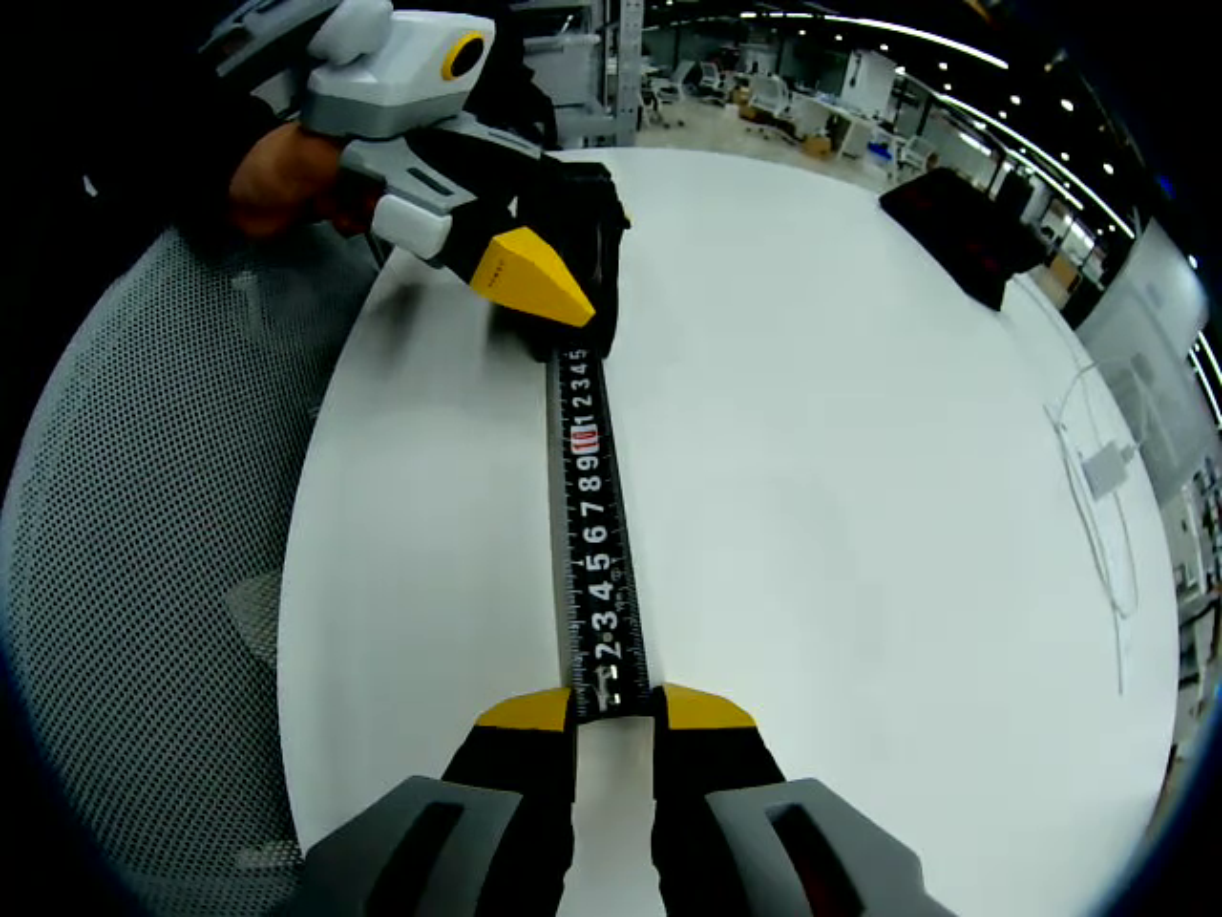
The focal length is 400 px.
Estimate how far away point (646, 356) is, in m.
0.195
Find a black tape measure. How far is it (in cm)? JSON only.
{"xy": [608, 673], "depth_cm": 10.9}
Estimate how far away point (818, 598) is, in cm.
14.2
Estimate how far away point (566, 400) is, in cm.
16.5
